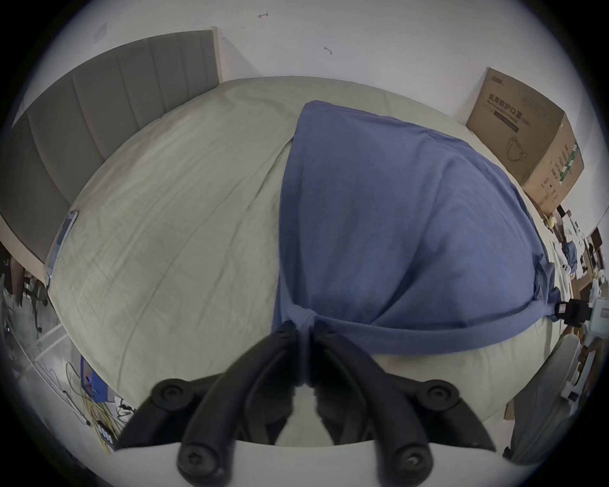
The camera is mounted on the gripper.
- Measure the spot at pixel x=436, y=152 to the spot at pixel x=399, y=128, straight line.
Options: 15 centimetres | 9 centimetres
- 9 centimetres
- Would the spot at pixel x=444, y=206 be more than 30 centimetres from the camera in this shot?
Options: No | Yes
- No
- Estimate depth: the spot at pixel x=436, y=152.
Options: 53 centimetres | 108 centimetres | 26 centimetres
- 26 centimetres
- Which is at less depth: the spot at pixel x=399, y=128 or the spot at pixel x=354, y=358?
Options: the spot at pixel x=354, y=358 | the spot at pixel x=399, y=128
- the spot at pixel x=354, y=358
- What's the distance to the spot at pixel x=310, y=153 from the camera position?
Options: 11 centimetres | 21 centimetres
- 21 centimetres
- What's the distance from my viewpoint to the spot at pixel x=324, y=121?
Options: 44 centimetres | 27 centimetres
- 27 centimetres
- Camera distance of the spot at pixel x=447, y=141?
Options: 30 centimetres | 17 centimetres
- 30 centimetres
